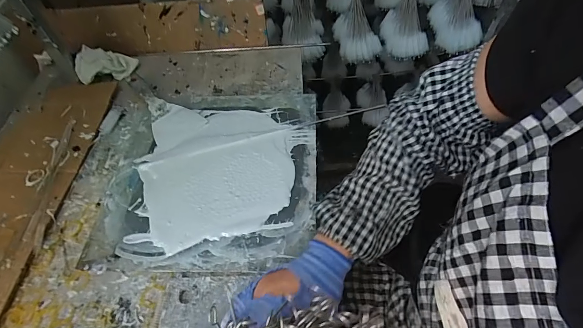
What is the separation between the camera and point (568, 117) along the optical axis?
0.649 ft

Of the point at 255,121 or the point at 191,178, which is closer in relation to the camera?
the point at 191,178

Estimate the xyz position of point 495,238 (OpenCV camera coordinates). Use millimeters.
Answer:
(141, 52, 227)

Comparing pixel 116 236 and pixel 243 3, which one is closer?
pixel 116 236

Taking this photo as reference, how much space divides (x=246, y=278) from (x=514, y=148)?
1.125ft

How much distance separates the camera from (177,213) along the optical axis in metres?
0.501

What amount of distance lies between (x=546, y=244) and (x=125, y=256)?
0.480 meters

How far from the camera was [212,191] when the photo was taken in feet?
1.712

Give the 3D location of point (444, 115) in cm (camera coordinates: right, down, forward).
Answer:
(16.6, -5.2, 35.7)

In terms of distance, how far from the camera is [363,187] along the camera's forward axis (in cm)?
38.9

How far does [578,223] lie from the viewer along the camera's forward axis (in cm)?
19.0

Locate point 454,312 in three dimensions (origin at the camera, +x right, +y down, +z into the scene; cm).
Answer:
(14.1, 12.9, 28.5)

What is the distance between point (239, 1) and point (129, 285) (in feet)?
1.805

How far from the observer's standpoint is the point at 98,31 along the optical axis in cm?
69.9

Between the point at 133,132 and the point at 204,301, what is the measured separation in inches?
13.70

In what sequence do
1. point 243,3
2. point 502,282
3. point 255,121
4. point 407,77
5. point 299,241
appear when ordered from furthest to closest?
point 407,77 → point 243,3 → point 255,121 → point 299,241 → point 502,282

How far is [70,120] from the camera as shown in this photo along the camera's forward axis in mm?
612

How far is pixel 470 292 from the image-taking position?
266 millimetres

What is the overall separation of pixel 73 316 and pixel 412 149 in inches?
18.83

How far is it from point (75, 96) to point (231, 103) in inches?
12.13

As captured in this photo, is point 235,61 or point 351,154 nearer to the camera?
point 235,61

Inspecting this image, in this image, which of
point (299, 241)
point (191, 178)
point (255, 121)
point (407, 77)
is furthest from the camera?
point (407, 77)

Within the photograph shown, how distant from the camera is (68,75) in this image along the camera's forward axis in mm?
664
